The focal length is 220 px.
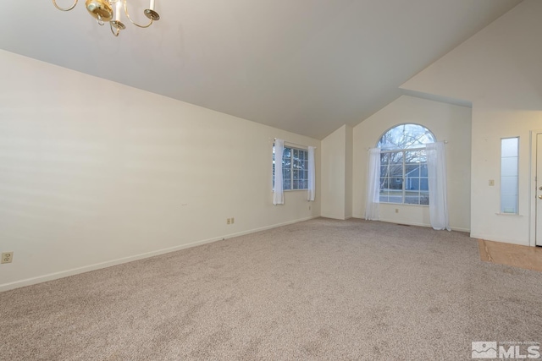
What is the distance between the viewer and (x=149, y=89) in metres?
3.00

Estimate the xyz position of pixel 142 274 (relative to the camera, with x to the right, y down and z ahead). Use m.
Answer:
(-1.46, 1.07, 2.54)

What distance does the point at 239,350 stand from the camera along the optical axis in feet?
4.66

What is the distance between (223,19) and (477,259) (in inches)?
175

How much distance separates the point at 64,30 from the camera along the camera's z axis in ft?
6.86

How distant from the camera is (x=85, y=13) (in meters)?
2.01

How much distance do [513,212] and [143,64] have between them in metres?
6.14

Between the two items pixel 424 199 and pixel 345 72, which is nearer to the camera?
pixel 345 72

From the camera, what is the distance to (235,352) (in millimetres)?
1406

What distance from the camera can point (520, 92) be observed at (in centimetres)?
379

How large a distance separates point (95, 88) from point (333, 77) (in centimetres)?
348

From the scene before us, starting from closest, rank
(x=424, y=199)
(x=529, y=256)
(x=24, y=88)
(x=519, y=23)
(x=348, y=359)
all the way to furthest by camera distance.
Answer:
1. (x=348, y=359)
2. (x=24, y=88)
3. (x=529, y=256)
4. (x=519, y=23)
5. (x=424, y=199)

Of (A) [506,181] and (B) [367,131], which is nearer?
(A) [506,181]

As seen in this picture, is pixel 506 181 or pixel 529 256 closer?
pixel 529 256

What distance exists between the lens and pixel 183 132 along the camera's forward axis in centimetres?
341

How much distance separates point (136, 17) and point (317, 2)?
1927mm

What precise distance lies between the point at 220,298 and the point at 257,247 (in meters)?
1.56

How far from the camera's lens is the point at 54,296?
2062 millimetres

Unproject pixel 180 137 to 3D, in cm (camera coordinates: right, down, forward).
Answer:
(-137, -66, 338)

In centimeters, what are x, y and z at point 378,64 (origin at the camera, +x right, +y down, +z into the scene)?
(188, -203, 390)

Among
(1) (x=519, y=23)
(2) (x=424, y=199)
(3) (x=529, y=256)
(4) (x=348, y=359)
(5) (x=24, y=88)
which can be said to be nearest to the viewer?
(4) (x=348, y=359)

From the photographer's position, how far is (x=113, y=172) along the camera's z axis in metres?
2.77

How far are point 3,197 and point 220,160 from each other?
2502 millimetres
